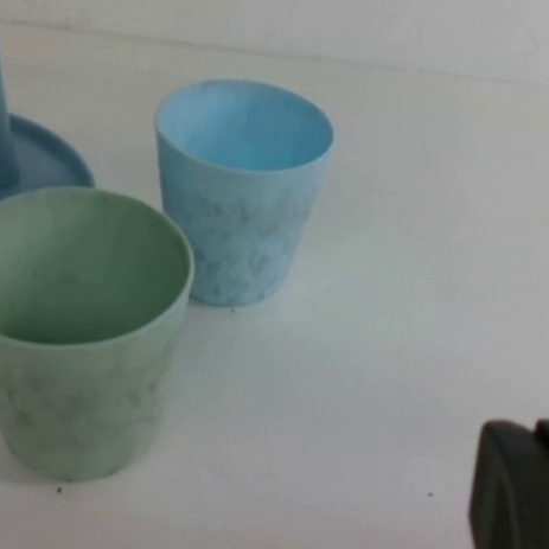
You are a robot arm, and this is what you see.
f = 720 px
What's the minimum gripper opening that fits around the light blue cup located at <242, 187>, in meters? Around 0.067m
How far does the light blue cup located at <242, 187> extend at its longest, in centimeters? Around 10.6cm
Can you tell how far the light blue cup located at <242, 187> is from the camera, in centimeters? Around 28.7cm
